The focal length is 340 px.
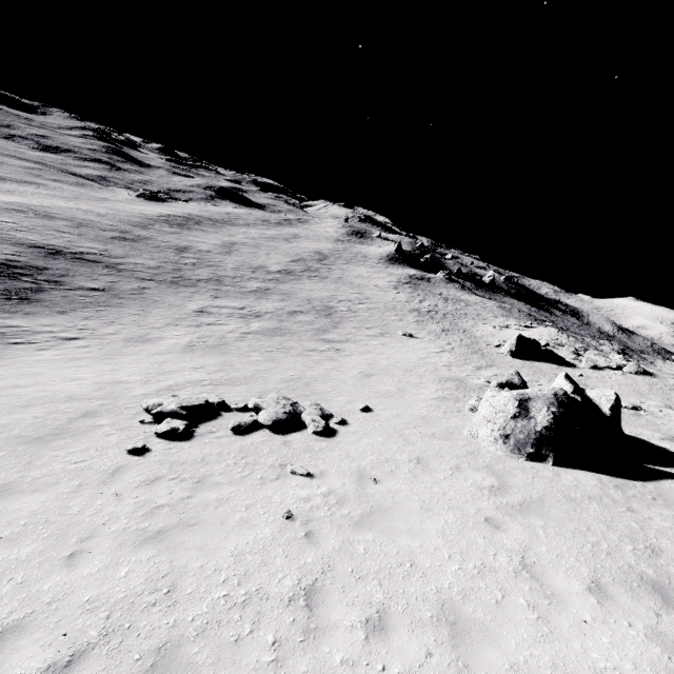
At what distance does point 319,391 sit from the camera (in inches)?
646

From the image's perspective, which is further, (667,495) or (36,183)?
(36,183)

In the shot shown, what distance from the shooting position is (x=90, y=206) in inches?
2498

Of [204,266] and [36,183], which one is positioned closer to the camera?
[204,266]

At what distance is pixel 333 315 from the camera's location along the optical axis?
39625 mm

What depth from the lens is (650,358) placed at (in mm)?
41531

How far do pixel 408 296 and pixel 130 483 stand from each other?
50.0 m

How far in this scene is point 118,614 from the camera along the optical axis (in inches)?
196

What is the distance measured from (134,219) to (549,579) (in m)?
73.7

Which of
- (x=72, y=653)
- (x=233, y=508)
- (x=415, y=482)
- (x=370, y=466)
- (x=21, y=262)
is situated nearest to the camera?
(x=72, y=653)

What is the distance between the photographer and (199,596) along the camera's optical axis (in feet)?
17.6

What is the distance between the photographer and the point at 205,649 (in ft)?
15.0

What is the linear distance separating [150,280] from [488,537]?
3588 cm

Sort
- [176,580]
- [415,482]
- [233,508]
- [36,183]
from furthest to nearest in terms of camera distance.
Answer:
1. [36,183]
2. [415,482]
3. [233,508]
4. [176,580]

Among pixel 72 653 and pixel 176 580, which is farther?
pixel 176 580

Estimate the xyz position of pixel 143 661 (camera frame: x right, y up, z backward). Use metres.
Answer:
(-2.51, -4.22, -4.38)

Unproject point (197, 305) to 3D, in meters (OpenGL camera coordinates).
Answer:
(-12.95, 2.88, -31.28)

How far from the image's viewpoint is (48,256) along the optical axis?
30562mm

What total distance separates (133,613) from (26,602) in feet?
5.37

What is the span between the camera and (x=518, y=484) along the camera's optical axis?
953cm

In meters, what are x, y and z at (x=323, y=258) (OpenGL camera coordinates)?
(-2.77, 16.49, -70.81)

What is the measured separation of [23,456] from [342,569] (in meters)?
8.81

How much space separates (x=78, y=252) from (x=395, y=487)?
3995cm
